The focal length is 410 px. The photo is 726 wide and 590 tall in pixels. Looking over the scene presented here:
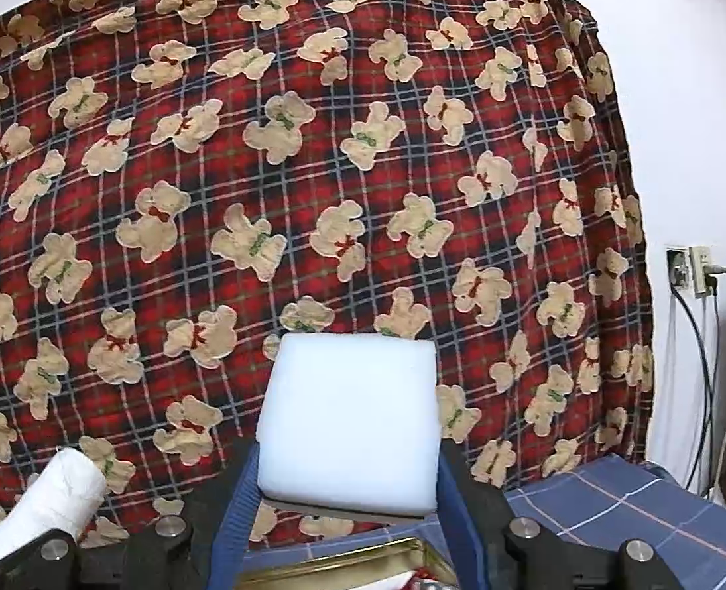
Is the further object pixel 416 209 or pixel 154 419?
pixel 416 209

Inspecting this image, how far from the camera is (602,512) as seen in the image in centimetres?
35.5

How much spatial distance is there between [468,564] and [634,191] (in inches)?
22.39

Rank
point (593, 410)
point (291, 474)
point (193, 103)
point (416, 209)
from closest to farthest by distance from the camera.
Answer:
point (291, 474), point (193, 103), point (416, 209), point (593, 410)

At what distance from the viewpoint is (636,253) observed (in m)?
0.47

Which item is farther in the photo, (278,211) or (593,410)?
(593,410)

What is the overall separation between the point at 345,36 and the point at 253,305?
1.023 ft

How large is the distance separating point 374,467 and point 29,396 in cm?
40.2

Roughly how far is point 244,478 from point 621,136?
0.61 meters

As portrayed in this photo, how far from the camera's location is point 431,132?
441 mm

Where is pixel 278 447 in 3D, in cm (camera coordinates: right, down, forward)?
(-2.4, 4.3, 10.8)

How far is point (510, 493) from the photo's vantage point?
0.44 metres

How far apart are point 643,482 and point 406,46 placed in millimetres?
616

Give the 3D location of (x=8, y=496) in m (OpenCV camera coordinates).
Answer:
(-0.409, 0.217, 0.290)

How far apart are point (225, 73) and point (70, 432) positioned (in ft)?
1.34

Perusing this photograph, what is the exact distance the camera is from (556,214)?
482 mm

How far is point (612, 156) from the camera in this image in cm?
47.4

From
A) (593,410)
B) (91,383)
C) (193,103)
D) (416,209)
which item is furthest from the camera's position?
(593,410)

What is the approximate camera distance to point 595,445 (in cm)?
49.2

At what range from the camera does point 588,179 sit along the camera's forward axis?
0.48 meters

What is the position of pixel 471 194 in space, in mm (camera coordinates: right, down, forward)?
(123, -116, 446)

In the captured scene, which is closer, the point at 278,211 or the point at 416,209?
the point at 278,211

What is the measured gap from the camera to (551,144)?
489 mm
